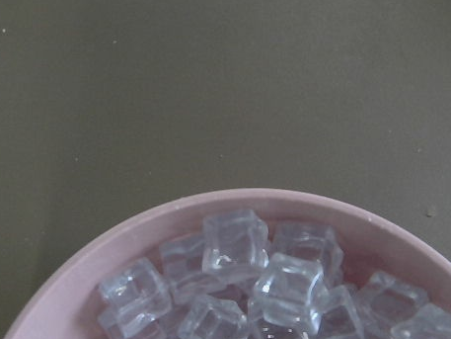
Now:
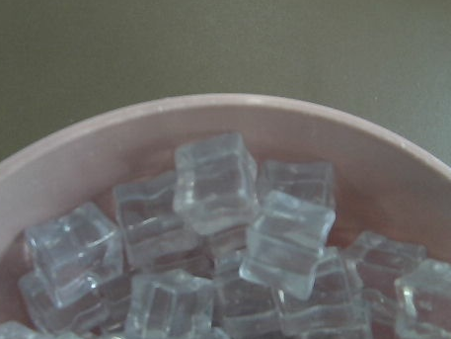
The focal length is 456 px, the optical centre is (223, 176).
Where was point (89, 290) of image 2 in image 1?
[148, 323]
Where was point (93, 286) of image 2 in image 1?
[152, 319]
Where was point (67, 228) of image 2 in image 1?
[130, 278]
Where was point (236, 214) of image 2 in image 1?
[250, 274]
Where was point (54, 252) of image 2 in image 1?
[119, 294]
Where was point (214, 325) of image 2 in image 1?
out of view
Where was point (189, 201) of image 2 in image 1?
[214, 262]
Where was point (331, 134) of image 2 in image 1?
[325, 215]
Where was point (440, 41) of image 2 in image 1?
out of view
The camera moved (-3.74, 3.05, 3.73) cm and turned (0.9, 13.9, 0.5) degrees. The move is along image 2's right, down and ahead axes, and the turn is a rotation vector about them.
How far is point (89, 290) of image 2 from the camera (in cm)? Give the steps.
In image 1: (148, 323)
Lens distortion: small
With the camera's turn undone = (148, 323) rotated by (-0.9, -13.9, -0.5) degrees = (28, 343)
Parallax in x = 28 - 89 = -61 px
Pixels from centre = 28 - 223 = -195 px
Depth = (focal length * move right - pixels from centre * move ahead) / parallax = (456 * (-3.74) - (-195) * 3.73) / (-61) = (-1705.44 - (-727.35)) / (-61) = -978.09 / (-61) = 16.0 cm
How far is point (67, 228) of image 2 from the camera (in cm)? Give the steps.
In image 1: (130, 278)
Lens distortion: small
With the camera's turn undone = (130, 278) rotated by (-0.9, -13.9, -0.5) degrees = (7, 296)
Parallax in y = 296 - 228 = 68 px
Pixels from centre = 296 - 176 = 120 px
Depth = (focal length * move down - pixels from centre * move ahead) / parallax = (456 * 3.05 - 120 * 3.73) / 68 = (1390.8 - 447.6) / 68 = 943.2 / 68 = 13.9 cm
